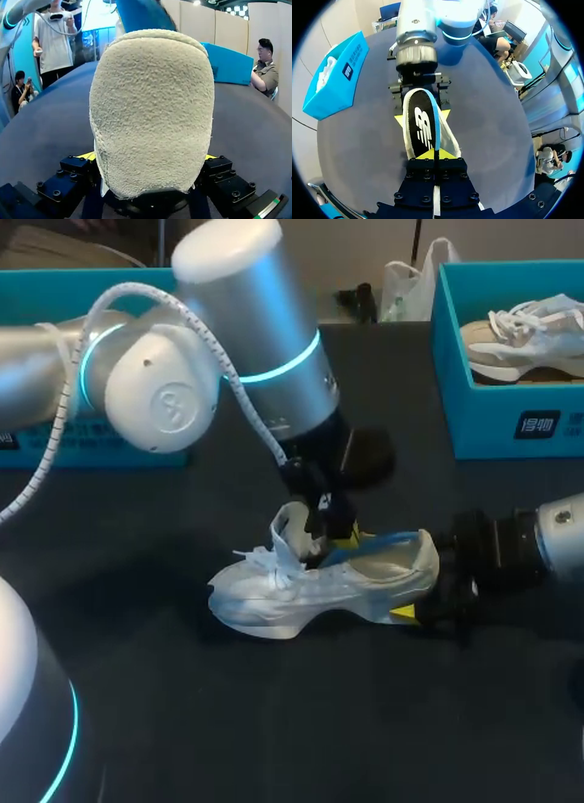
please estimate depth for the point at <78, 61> Its depth is about 1779 millimetres.
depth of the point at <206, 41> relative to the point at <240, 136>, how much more The point at <206, 41> is farther by 1708 millimetres.
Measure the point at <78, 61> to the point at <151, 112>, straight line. It's about 2319 millimetres.
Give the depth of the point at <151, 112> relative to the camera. About 54 millimetres from the camera.
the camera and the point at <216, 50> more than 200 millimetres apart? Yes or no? yes
